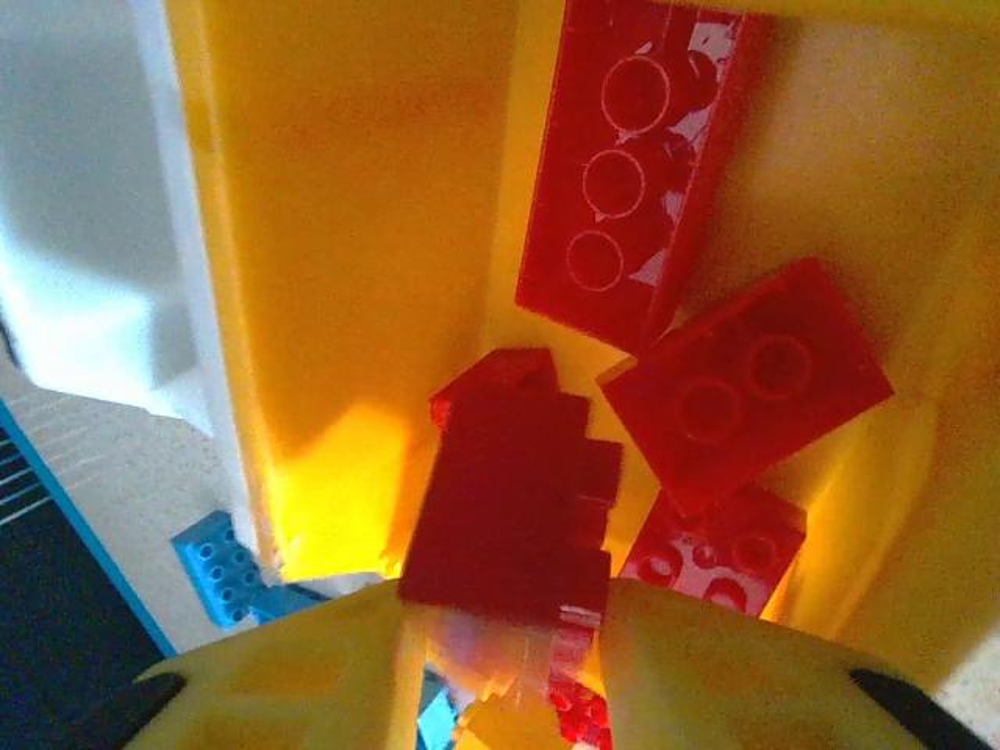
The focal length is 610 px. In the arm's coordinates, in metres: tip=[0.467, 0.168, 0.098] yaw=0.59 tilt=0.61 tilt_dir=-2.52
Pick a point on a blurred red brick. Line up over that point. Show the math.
Blurred red brick: at (508, 500)
Going straight down, the gripper lands at: (511, 608)
Gap right in the image ≈ -0.004 m
Gap up in the image ≈ 0.016 m
Image right, in the arm's axes = (cos(yaw), sin(yaw)) = (cos(0.59), sin(0.59)) = (0.831, 0.556)
Image up, in the arm's axes = (-sin(yaw), cos(yaw)) = (-0.556, 0.831)
Move = gap right · image right + gap up · image up = -0.004 · (0.831, 0.556) + 0.016 · (-0.556, 0.831) = (-0.012, 0.011) m
Target = tip + move = (0.467, 0.168) + (-0.012, 0.011) = (0.455, 0.179) m
Distance to move = √((-0.012)² + 0.011²) = 0.016 m
Lined up before moving (within 0.02 m)? 0.016 < 0.02, so yes
